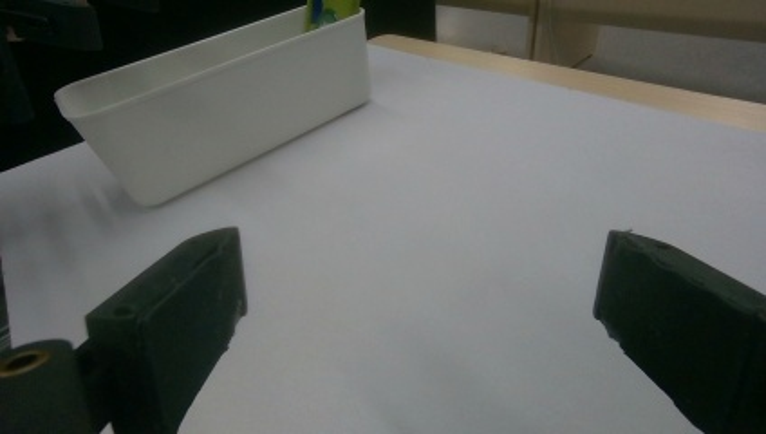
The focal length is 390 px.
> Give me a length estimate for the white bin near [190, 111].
25.6 centimetres
